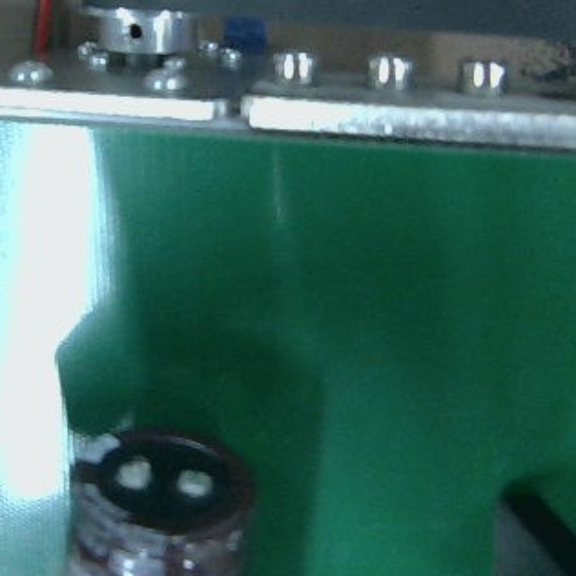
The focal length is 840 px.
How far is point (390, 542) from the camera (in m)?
0.145
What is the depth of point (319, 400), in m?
0.141
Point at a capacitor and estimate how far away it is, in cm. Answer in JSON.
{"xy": [163, 500], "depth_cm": 13.6}
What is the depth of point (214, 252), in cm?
13.8
